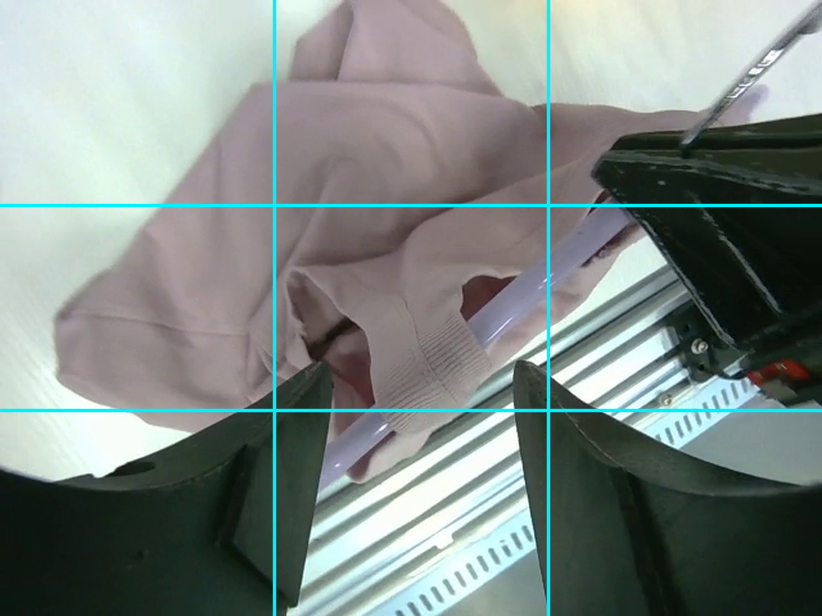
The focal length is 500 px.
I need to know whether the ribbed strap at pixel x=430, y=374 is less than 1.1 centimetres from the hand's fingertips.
no
